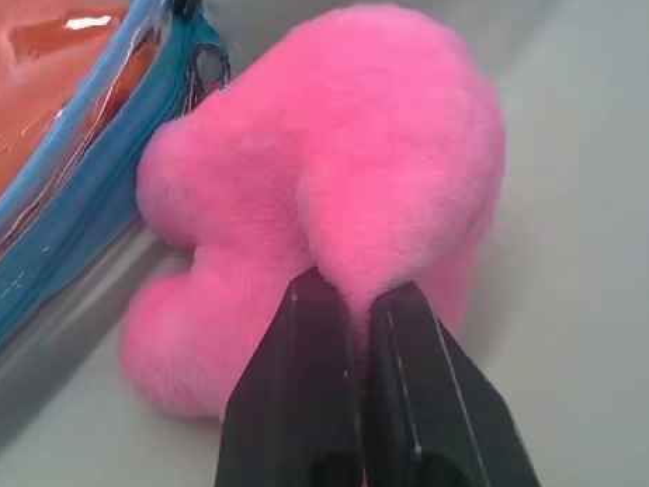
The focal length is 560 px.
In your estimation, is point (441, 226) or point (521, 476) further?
point (441, 226)

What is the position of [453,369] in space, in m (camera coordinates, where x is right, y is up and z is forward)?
(0.016, -0.015, 0.068)

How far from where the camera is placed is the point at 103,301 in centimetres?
17.0

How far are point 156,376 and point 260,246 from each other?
0.135ft

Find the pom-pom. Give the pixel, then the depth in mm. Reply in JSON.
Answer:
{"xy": [337, 160], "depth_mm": 92}

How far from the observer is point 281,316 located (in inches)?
2.89

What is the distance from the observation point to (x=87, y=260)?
160 millimetres

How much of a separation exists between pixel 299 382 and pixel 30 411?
0.136 m

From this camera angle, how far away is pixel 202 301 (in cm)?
11.9

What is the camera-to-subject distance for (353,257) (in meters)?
0.080

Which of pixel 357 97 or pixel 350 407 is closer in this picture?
pixel 350 407

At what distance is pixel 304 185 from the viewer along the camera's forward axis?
0.096 metres

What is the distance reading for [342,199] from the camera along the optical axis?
8.8 cm

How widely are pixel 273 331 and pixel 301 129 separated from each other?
0.136ft

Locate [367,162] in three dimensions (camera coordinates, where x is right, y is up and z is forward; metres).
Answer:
(0.007, 0.013, 0.089)

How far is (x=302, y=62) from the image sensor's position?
10.0cm

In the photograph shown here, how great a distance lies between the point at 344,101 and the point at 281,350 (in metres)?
0.047

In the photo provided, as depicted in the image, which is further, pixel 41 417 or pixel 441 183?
pixel 41 417
